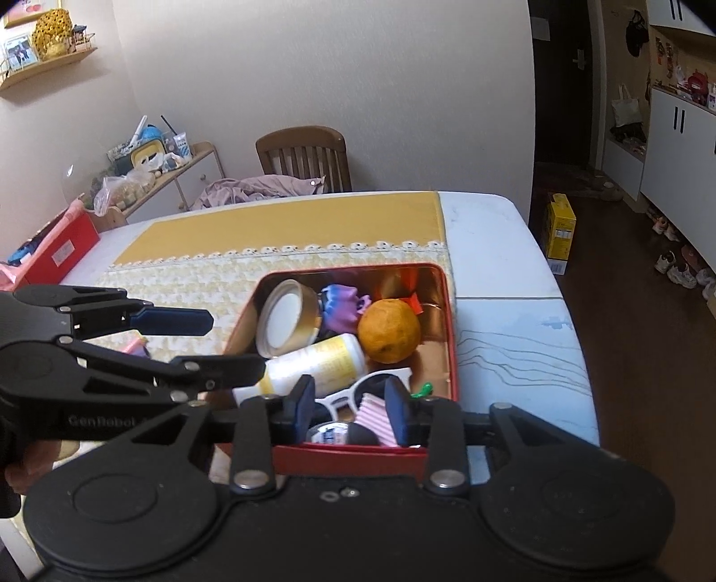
Q: How far is the wooden chair at pixel (x=304, y=155) from where the picture was taken? Reply in plain English.
A: The distance from the camera to the wooden chair at pixel (x=304, y=155) is 1.164 m.
Q: Tell me how far into the scene the red tin box at pixel (x=445, y=314) sits, measured from the camera. Reply in plain English.
A: The range from the camera to the red tin box at pixel (x=445, y=314) is 0.260 m.
Q: Find the distance between the round jar at pixel (x=287, y=319) and the camera. Reply in plain English.
A: Relative to the camera, the round jar at pixel (x=287, y=319) sits at a depth of 0.294 m.
Q: What's the depth to the purple toy at pixel (x=343, y=302)? Reply in plain English.
A: The depth of the purple toy at pixel (x=343, y=302) is 0.297 m.
Q: Give me the range from the camera to the spot at pixel (x=236, y=160). Reply in plain English.
A: Seen from the camera, the spot at pixel (x=236, y=160) lies at a depth of 1.263 m.
